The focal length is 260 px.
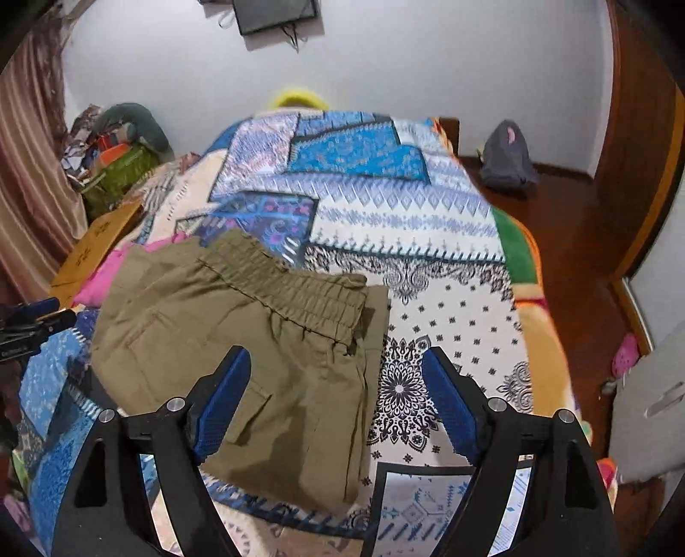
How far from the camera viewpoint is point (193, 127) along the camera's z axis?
4.135 feet

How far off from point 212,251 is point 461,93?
1.53 meters

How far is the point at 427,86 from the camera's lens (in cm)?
105.8

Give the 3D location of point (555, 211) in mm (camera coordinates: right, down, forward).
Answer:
(1244, -410, 1058)

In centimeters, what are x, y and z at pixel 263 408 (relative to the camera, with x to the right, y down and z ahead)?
(-4.6, 8.0, 15.3)

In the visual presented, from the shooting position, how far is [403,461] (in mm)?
153

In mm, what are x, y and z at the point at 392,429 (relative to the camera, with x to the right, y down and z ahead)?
(43, 108, 173)

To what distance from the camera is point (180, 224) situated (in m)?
0.47

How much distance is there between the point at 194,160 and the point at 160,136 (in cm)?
81.2

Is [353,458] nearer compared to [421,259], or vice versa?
[353,458]

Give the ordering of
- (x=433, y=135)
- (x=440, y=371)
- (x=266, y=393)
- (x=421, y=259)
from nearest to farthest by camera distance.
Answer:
(x=440, y=371)
(x=266, y=393)
(x=421, y=259)
(x=433, y=135)

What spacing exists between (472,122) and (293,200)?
4.813 feet

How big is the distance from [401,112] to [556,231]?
1.04m

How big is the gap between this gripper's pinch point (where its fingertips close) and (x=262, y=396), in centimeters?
6.6

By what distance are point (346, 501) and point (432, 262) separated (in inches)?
9.23

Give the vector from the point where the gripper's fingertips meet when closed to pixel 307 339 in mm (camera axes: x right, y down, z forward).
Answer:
(-21, 4, 63)

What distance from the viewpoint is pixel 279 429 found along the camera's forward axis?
14.7 centimetres

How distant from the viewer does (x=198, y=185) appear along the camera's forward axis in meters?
0.52

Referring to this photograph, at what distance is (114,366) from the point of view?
158 mm

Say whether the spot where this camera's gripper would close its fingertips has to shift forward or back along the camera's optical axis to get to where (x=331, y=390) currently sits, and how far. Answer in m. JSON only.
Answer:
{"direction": "forward", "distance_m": 0.036}

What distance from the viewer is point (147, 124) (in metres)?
1.10

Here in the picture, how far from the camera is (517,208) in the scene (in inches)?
43.14

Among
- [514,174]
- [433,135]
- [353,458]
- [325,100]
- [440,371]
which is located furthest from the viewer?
[325,100]

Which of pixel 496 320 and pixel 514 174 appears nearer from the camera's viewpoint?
pixel 496 320

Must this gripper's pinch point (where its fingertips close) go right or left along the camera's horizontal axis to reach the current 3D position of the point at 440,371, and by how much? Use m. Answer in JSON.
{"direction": "right", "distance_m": 0.038}

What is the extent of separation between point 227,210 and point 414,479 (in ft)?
1.13
